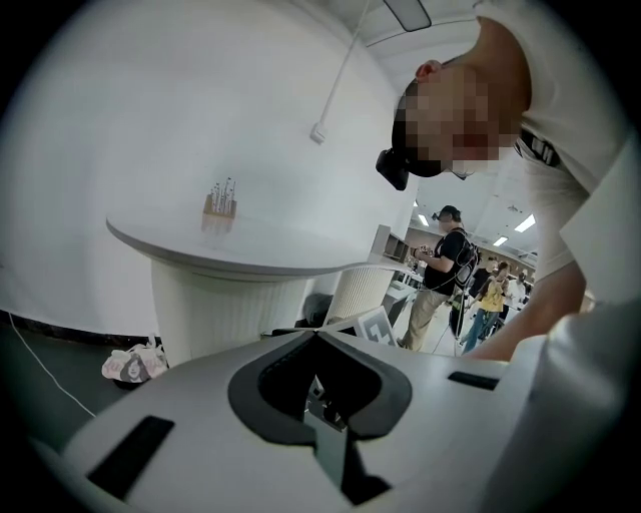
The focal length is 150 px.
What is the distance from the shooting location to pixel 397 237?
159.0 centimetres

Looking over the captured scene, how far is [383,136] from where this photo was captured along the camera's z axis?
1083 millimetres

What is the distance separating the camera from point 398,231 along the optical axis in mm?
1828

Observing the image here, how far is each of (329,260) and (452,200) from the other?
4.347 metres

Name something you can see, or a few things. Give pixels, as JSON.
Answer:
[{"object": "crumpled bag", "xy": [131, 364]}]

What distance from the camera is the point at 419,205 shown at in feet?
12.992

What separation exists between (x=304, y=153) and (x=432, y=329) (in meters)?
3.433

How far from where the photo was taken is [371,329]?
14.3 centimetres

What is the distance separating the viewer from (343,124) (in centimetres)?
79.5

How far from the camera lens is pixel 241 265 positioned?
0.120 m

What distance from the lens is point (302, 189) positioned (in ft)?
2.610

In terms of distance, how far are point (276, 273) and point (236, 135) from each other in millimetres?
705

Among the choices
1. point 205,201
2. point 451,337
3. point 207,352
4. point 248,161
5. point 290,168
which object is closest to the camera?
point 207,352

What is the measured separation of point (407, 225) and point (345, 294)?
5.772ft

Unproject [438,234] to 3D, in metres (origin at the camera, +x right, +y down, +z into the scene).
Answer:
(4.608, -0.886, 4.927)

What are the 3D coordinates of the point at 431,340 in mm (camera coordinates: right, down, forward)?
(1890, 1389, 2015)

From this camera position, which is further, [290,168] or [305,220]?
[305,220]

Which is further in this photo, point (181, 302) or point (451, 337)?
point (451, 337)
